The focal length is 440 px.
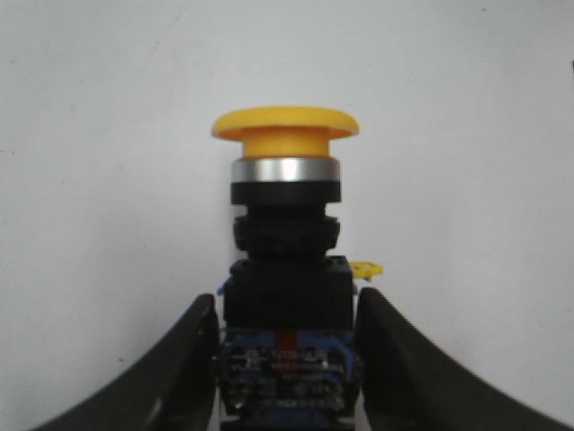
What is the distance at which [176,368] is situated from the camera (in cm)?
7.9

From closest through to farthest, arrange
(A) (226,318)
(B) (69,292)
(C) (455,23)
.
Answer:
(A) (226,318) → (B) (69,292) → (C) (455,23)

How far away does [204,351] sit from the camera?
93 millimetres

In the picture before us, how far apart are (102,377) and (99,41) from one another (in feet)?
0.355

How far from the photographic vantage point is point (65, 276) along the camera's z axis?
14.1cm

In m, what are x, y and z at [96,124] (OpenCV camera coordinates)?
(-0.063, -0.027, 0.144)

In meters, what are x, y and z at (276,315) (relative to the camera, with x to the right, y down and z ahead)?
(-0.003, 0.024, 0.097)

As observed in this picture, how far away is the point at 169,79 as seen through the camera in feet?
0.484

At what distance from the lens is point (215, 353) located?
10.1cm

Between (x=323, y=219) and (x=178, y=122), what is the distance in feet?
0.233

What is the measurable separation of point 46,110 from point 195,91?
0.157 feet

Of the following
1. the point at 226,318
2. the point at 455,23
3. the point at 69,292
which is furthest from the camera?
the point at 455,23

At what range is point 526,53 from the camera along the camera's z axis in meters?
0.164

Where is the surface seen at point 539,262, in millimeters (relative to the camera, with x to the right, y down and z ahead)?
(91, 21, 162)

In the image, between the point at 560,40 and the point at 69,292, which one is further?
the point at 560,40

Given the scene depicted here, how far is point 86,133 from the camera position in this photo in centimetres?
14.4

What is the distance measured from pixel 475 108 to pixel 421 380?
0.385ft

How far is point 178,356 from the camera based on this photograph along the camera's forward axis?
3.28 inches

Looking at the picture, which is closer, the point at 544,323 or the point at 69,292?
the point at 69,292

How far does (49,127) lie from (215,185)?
2.19 inches

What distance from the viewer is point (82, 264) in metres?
0.142

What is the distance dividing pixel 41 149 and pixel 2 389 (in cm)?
7.5

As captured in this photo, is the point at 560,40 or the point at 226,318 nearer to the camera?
the point at 226,318
